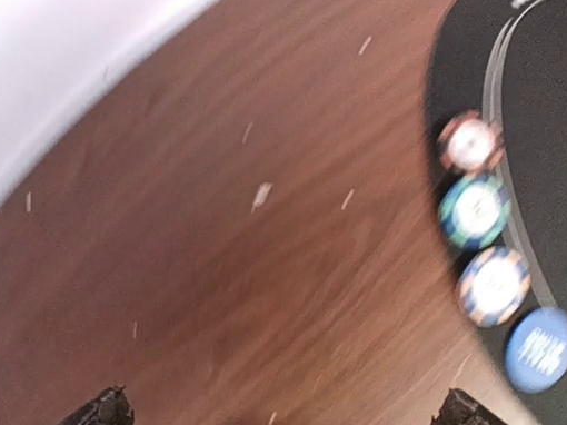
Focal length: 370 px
please estimate depth for pixel (267, 325)
A rough figure will do. 22 cm.
What depth would a depth sensor at the camera report for pixel (160, 3)? A rough figure will do. 29 cm.
Measure pixel (160, 3) to pixel (448, 270), straight line. A rough figure will do. 32 cm.
